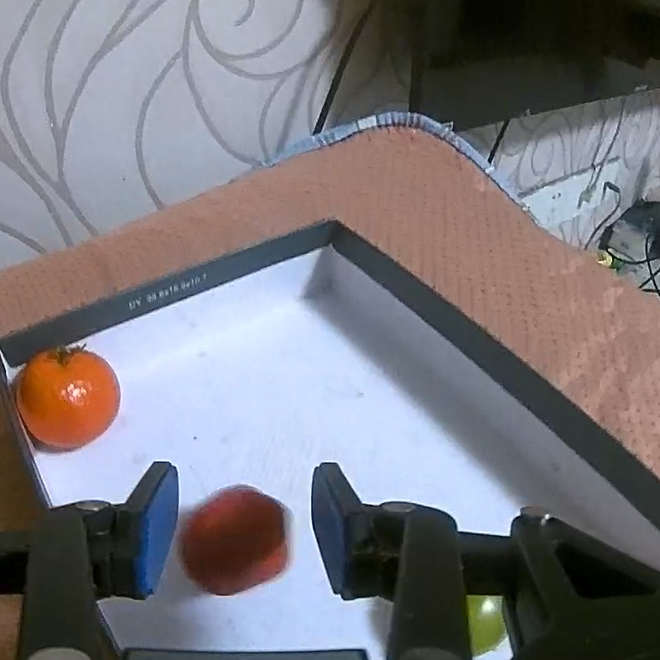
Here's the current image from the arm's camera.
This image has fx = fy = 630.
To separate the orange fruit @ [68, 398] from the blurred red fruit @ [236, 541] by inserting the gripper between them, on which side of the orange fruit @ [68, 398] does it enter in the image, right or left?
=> right
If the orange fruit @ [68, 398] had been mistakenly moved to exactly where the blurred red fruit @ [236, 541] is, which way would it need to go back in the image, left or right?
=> left
